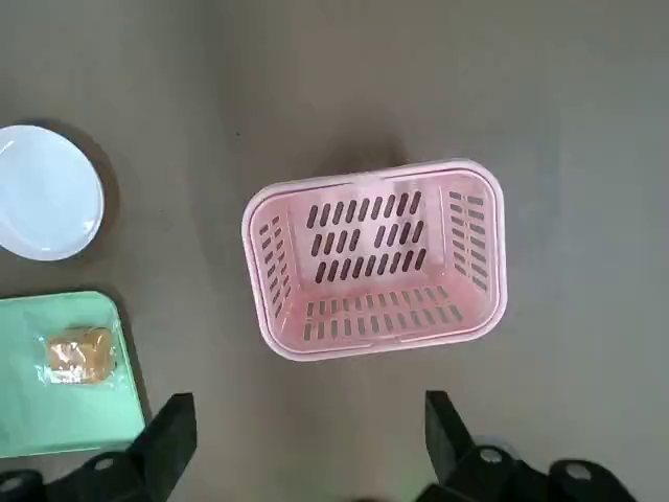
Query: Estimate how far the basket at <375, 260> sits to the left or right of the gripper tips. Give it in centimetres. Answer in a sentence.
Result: Taken left-right from the claw, the basket at <375, 260> is located 6.5 cm to the right.
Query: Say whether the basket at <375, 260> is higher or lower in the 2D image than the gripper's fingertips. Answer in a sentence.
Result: In the 2D image, the basket at <375, 260> appears higher than the gripper's fingertips.
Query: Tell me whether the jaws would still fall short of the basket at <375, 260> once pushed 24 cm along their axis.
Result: yes
